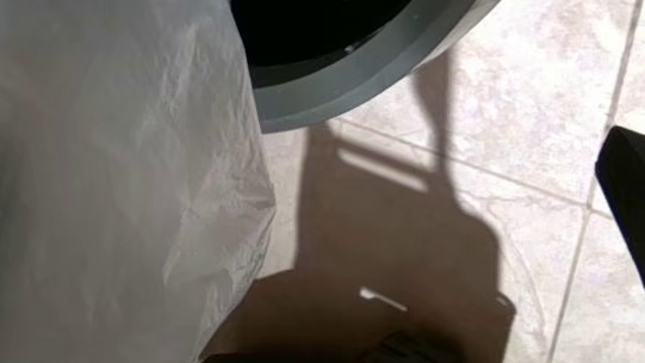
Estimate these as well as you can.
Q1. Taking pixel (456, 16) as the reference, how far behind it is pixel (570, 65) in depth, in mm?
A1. about 292 millimeters

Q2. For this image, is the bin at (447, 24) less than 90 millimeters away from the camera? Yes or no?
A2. no

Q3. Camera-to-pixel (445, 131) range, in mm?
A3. about 545 millimeters

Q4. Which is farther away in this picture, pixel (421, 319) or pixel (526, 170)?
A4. pixel (421, 319)

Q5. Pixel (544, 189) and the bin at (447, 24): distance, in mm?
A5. about 362 millimeters

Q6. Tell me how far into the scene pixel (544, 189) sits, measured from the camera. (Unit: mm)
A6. about 519 millimeters

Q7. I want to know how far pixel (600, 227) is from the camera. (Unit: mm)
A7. about 510 millimeters

